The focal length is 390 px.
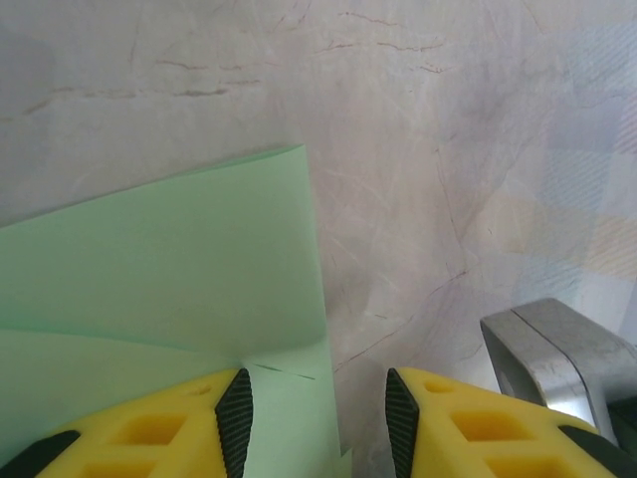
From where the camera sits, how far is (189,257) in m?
0.076

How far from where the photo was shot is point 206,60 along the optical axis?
0.229 ft

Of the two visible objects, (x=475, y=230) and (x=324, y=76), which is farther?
(x=475, y=230)

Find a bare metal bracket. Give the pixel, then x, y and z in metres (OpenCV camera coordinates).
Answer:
(557, 359), at (0.054, 0.026, 0.085)

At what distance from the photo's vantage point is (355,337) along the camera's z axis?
0.120m

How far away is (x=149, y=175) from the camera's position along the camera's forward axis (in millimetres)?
68

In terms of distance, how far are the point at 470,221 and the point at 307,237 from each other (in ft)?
0.276

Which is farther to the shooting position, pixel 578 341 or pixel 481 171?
pixel 481 171

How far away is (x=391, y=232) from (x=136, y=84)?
81 millimetres

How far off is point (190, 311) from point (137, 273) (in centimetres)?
1.4

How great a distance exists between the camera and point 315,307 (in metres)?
0.103

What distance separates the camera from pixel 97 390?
69 mm

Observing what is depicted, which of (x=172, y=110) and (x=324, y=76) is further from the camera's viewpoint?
(x=324, y=76)

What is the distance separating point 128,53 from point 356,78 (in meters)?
0.053

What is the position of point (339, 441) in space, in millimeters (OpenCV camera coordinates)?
(9, 67, 129)

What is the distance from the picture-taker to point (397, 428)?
83 millimetres

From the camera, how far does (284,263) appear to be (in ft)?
0.303

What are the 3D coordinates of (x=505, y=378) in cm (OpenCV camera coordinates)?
(5.3, 3.8, 10.6)
